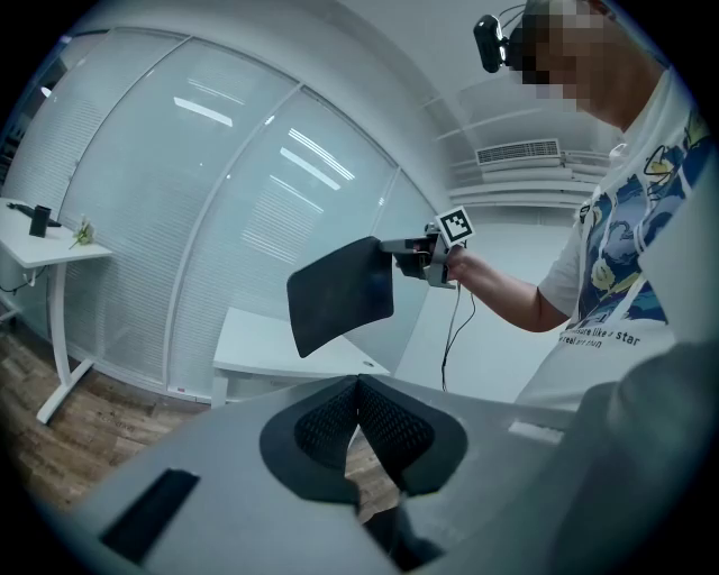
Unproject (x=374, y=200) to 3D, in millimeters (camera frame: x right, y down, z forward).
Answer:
(133, -768, 1399)

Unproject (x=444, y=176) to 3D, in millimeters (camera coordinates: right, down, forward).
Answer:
(1167, -1525, 1954)

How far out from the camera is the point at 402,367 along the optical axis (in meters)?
2.055

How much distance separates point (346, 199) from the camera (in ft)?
4.086

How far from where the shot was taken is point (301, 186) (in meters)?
1.031

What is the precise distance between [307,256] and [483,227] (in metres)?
2.330

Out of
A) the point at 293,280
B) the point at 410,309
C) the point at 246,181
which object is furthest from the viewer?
the point at 410,309

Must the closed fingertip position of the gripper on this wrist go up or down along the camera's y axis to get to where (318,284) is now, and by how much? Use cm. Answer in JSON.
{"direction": "up", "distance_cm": 5.8}

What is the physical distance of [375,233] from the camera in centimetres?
147.2

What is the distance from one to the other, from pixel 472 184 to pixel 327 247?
2.397 metres

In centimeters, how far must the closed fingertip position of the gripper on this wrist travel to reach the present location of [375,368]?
89.9

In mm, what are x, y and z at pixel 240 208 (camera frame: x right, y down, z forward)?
(-713, -475, 843)

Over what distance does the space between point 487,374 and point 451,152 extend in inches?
119.94

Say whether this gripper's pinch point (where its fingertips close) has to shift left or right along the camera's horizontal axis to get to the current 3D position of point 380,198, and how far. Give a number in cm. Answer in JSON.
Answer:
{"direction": "right", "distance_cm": 17.9}

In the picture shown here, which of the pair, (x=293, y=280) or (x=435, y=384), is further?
(x=435, y=384)

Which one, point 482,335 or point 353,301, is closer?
point 353,301

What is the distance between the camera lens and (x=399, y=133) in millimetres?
1407

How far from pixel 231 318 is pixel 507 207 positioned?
3.179 meters

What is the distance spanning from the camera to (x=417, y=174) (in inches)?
65.12

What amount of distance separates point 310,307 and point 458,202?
8.439 feet

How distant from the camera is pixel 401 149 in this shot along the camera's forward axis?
1.469m

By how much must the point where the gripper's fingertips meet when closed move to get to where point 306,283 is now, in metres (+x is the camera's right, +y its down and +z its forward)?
(-0.109, -0.060, 0.202)

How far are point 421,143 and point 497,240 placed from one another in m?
1.552

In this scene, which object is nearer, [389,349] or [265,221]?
[265,221]

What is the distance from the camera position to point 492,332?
61.72 inches

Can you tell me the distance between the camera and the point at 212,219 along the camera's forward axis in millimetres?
762

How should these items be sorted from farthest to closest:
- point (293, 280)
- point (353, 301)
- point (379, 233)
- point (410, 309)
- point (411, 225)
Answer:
point (410, 309) > point (411, 225) > point (379, 233) > point (353, 301) > point (293, 280)
